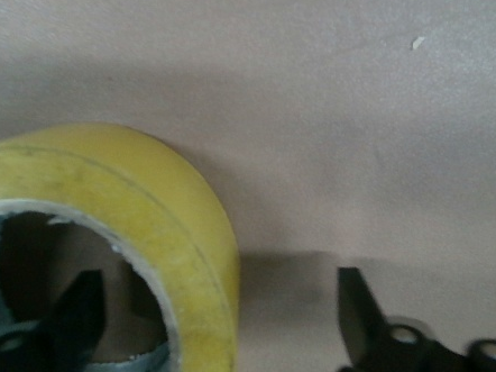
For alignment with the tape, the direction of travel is left.
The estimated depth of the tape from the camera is 10.5 cm.
